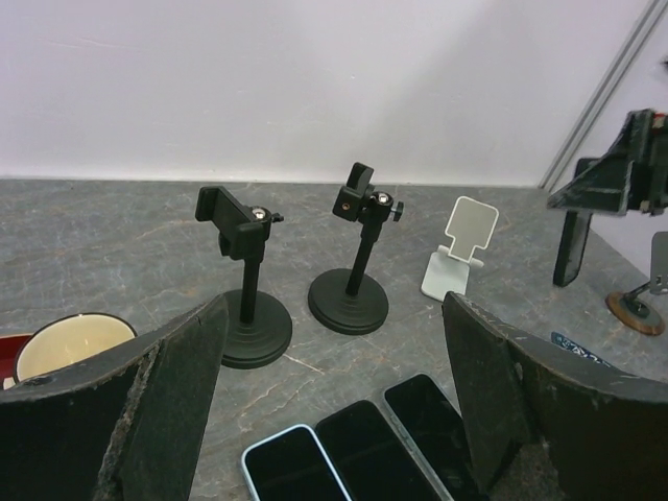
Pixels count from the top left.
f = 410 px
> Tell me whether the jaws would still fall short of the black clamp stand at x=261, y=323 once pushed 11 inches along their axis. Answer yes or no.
No
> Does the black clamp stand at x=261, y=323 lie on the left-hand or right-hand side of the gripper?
Left
